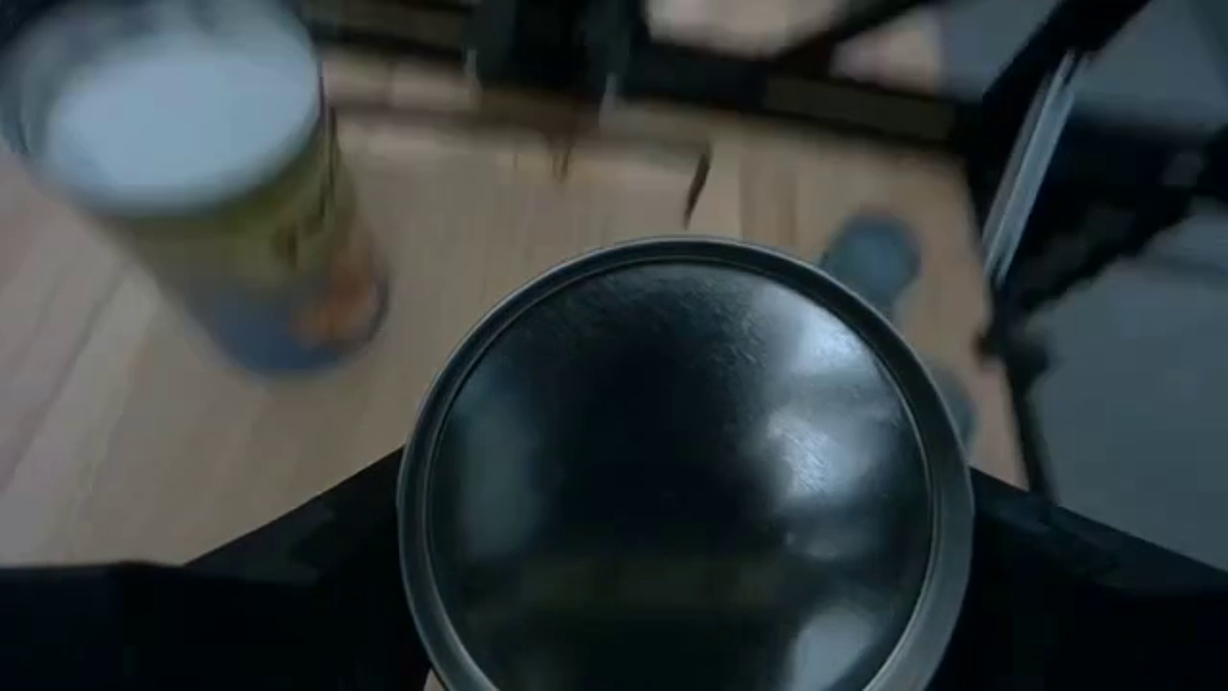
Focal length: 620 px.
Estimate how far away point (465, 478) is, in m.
0.076
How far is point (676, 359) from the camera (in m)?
0.078
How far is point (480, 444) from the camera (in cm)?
7.7
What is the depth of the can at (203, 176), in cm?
15.4
